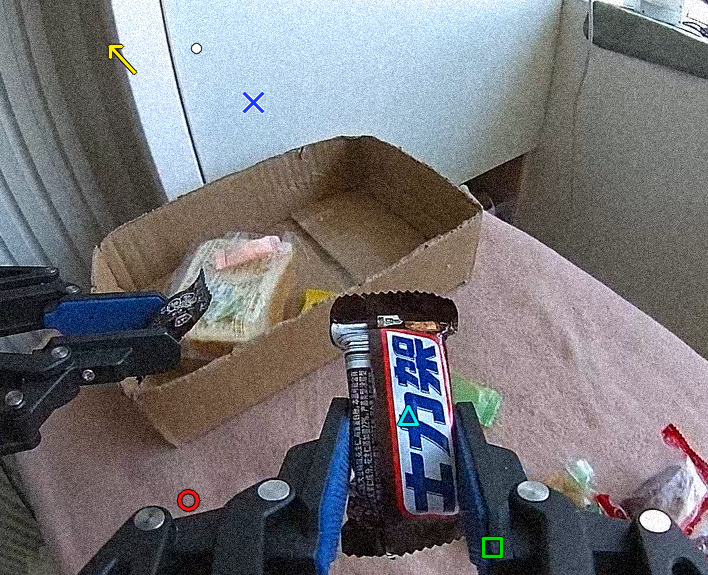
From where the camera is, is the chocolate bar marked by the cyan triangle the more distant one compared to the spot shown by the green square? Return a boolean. true
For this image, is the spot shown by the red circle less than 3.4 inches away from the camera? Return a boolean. false
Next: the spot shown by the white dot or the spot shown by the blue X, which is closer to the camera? spot shown by the white dot
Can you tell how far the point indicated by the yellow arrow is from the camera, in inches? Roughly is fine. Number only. 10
